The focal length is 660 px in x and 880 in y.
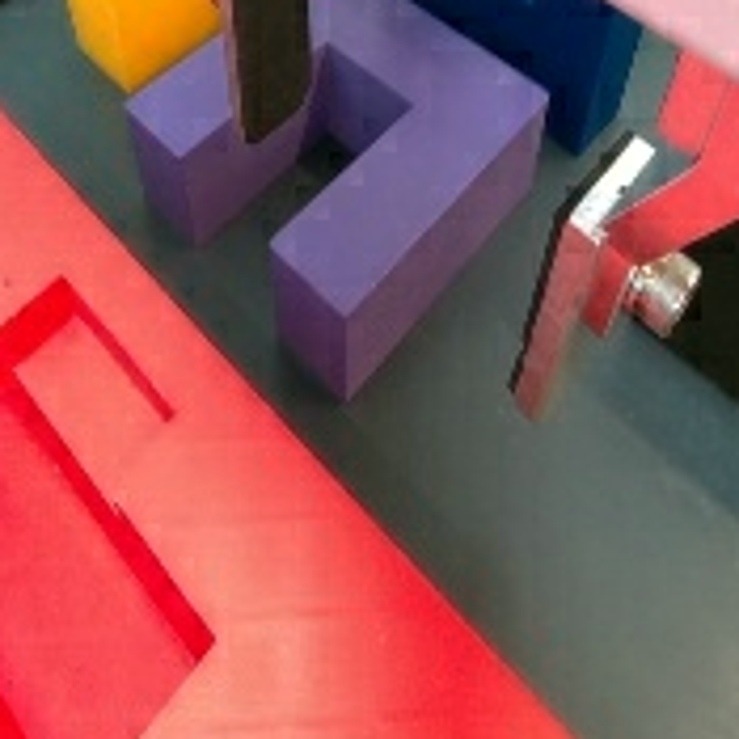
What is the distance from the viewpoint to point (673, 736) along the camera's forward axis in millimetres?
157

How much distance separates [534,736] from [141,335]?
3.71 inches

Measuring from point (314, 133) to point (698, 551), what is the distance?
16.4 centimetres

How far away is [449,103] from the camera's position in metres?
0.215

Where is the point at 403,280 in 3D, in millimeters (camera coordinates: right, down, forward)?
(10, -19, 190)

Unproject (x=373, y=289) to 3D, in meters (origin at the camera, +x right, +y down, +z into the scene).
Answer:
(0.001, -0.016, 0.178)

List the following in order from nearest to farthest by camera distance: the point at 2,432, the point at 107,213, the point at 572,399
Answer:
the point at 2,432 < the point at 572,399 < the point at 107,213

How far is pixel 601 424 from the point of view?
0.644ft

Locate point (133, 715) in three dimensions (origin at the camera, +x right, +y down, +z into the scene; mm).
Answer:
(-53, 58, 146)

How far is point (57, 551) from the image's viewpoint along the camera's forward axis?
0.162 meters

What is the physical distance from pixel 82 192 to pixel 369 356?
12.0 cm

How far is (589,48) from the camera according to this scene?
22.7 cm

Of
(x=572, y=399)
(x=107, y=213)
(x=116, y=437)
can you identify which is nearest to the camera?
(x=116, y=437)

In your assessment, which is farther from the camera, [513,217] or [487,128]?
[513,217]

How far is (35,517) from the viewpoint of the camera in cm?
16.6

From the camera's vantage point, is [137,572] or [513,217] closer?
[137,572]

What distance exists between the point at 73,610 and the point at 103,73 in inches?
7.01

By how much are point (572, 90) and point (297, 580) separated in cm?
18.3

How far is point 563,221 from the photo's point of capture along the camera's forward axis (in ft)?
0.356

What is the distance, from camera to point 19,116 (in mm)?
253

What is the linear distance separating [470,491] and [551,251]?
8.1cm

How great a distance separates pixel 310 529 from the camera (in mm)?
119

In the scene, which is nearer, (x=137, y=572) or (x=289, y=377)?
(x=137, y=572)
